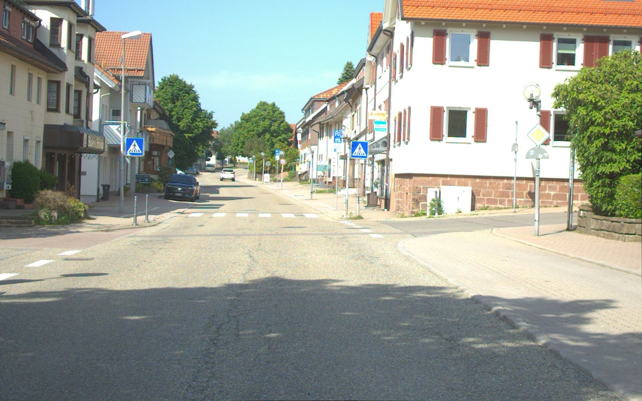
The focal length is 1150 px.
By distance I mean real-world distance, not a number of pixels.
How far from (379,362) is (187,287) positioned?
6606 mm

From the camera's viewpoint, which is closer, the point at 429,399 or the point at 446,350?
the point at 429,399

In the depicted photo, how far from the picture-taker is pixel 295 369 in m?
9.23

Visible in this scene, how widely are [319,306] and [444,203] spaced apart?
29.7m

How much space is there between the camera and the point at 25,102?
1717 inches

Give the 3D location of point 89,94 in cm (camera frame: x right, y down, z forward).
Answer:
(-1110, -493, 5541)

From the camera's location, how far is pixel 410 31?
4892 centimetres

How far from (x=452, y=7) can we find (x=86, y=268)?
27.0m

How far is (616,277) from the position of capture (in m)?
18.0

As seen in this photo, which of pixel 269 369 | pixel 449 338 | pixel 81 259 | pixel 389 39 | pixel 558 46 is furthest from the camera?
pixel 389 39

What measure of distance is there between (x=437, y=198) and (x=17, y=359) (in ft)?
112

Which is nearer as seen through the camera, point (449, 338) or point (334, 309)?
point (449, 338)

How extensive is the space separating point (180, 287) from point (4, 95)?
26.7 meters

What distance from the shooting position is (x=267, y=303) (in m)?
13.9

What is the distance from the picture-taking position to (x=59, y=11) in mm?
49566

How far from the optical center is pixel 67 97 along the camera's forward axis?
49984 mm

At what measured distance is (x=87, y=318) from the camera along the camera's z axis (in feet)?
40.3

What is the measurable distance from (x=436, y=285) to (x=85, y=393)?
8742 mm

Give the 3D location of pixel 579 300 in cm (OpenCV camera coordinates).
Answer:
(324, 129, 1427)

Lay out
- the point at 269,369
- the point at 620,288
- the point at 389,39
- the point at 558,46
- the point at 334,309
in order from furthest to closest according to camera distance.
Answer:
the point at 389,39 > the point at 558,46 > the point at 620,288 > the point at 334,309 > the point at 269,369

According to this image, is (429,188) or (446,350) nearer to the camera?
(446,350)

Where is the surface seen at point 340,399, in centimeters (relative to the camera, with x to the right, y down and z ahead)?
(16, 142, 805)

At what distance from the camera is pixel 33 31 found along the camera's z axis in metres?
47.5
